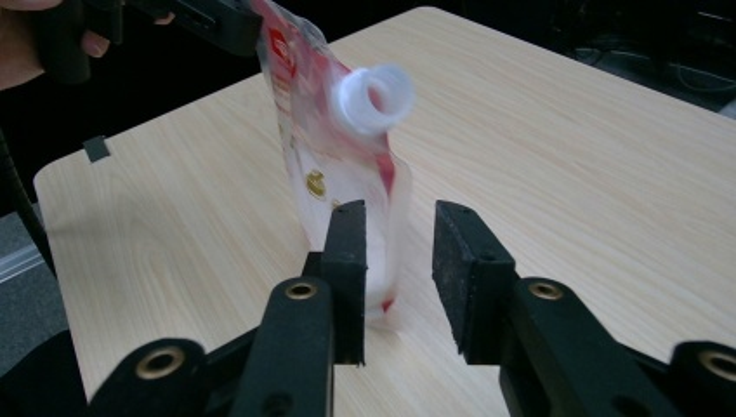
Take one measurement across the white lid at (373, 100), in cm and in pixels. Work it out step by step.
Actual span ≈ 2.0 cm
Endpoints: (354, 70), (390, 125)
Span in the image = √((390 − 354)² + (125 − 70)²) = 66 px
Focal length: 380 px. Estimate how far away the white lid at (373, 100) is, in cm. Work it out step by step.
Distance from the camera = focal length × actual span ÷ span in the image = 380 × 2.0 ÷ 66 = 11.5 cm
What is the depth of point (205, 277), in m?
0.304
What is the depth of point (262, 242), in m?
0.322
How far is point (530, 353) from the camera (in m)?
0.062
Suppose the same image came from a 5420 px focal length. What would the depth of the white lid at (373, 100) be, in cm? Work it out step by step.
Distance from the camera = focal length × actual span ÷ span in the image = 5420 × 2.0 ÷ 66 = 164.2 cm
